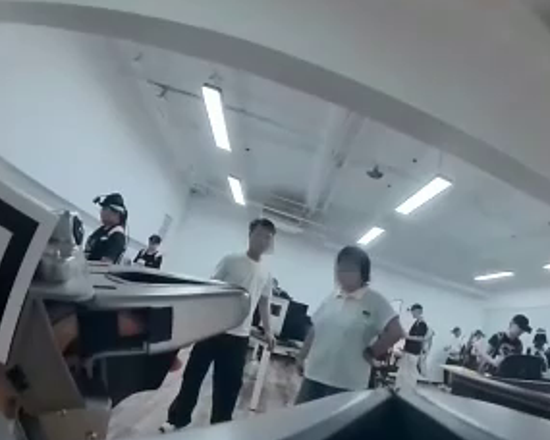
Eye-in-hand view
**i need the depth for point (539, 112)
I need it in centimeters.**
126 centimeters

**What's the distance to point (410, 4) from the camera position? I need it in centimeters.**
141 centimeters

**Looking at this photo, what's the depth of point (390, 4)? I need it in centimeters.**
141 centimeters

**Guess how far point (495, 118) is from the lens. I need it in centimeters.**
124 centimeters

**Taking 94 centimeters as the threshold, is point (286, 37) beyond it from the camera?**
yep

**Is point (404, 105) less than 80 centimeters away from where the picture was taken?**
nope

